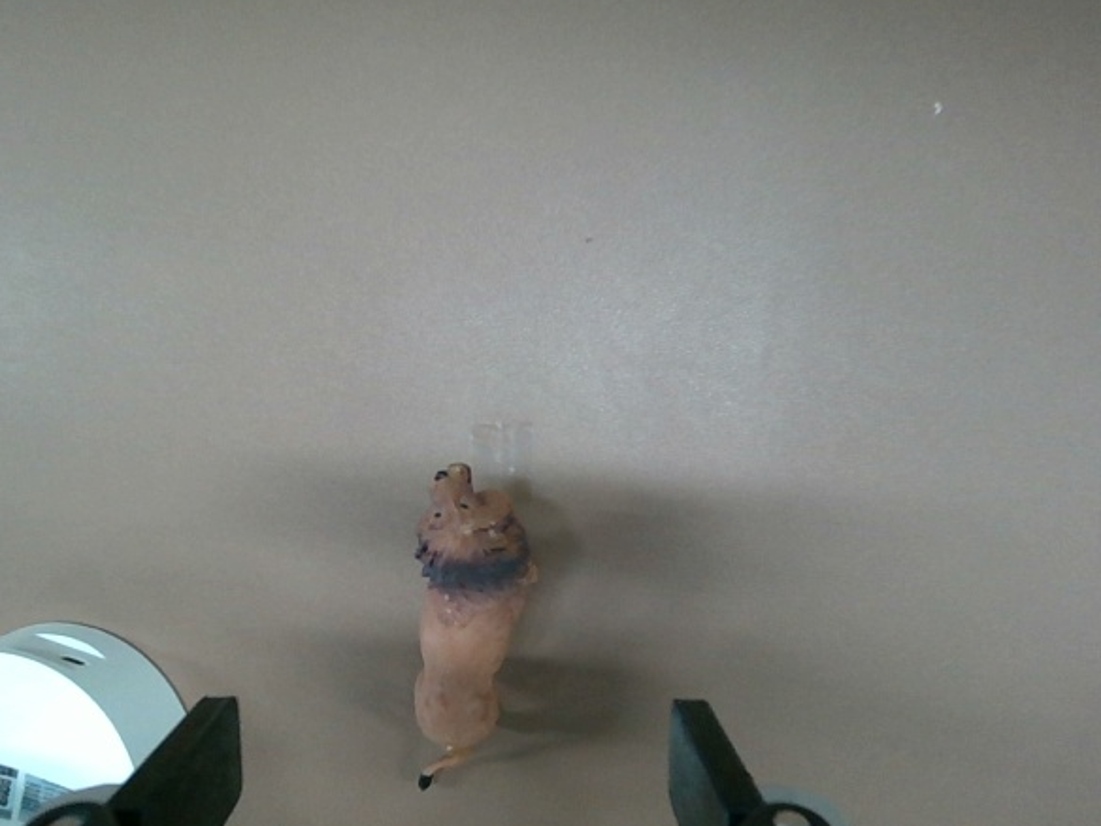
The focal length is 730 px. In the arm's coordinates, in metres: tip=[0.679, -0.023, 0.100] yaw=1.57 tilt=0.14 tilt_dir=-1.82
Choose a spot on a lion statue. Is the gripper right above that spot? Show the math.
Lion statue: pixel (464, 627)
Going straight down, the gripper lands at: (495, 636)
Gap right in the image ≈ -0.009 m
Gap up in the image ≈ 0.003 m
Image right, in the arm's axes = (cos(yaw), sin(yaw)) = (cos(1.57), sin(1.57)) = (0.001, 1.000)
Image up, in the arm's axes = (-sin(yaw), cos(yaw)) = (-1.000, 0.001)
Move = gap right * image right + gap up * image up = -0.009 * (0.001, 1.000) + 0.003 * (-1.000, 0.001) = (-0.003, -0.009) m
Goal = tip + move = (0.679, -0.023) + (-0.003, -0.009) = (0.676, -0.032) m
Length of the move = sqrt((-0.003)^2 + (-0.009)^2) = 0.009 m
Lined up (within 0.02 m)? 0.009 < 0.02, so yes
